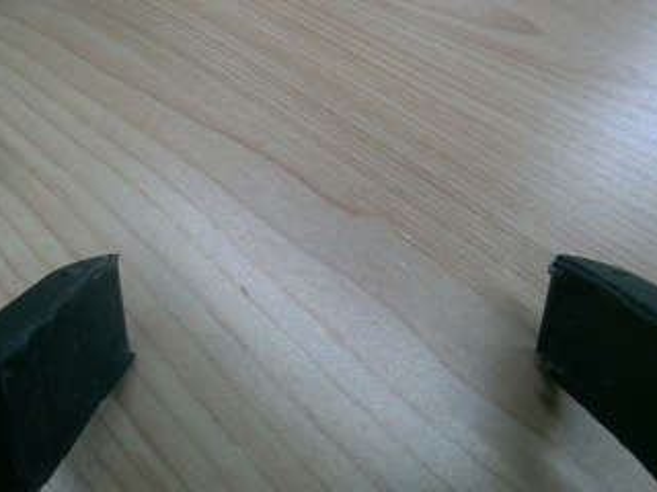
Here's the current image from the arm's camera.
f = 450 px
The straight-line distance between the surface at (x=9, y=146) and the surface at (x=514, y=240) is 135mm.
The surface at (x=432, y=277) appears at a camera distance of 106mm.
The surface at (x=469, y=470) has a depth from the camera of 87mm.
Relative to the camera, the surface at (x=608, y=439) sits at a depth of 92mm.
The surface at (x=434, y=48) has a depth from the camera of 143mm.
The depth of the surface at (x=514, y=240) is 112mm.
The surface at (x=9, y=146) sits 115mm from the camera.
